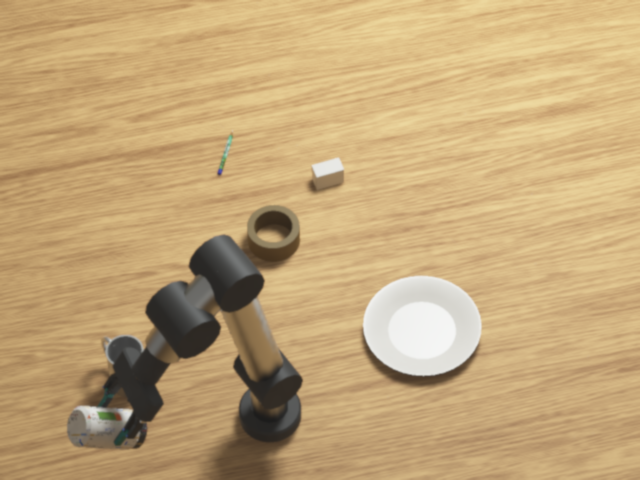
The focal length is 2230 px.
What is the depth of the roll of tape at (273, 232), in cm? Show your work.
Real size ≈ 11.3 cm
Endpoints: (273, 205), (273, 261)
Size in the image = 261 − 205 = 56 px
Distance from the camera = focal length × real size / size in the image = 2230 × 11.3 / 56 = 450.0 cm
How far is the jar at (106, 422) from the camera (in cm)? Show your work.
Real size ≈ 6.9 cm
Endpoints: (105, 448), (108, 408)
Size in the image = √((108 − 105)² + (448 − 408)²) = 40 px
Distance from the camera = focal length × real size / size in the image = 2230 × 6.9 / 40 = 384.7 cm
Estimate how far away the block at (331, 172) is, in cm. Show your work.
Real size ≈ 6.4 cm
Endpoints: (312, 178), (343, 169)
Size in the image = √((343 − 312)² + (178 − 169)²) = 32 px
Distance from the camera = focal length × real size / size in the image = 2230 × 6.4 / 32 = 446.0 cm
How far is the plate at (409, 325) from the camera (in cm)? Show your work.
Real size ≈ 22.3 cm
Endpoints: (364, 325), (480, 325)
Size in the image = 480 − 364 = 116 px
Distance from the camera = focal length × real size / size in the image = 2230 × 22.3 / 116 = 428.7 cm
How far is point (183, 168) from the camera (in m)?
4.52
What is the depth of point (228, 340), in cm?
428.4
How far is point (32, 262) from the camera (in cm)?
439.4
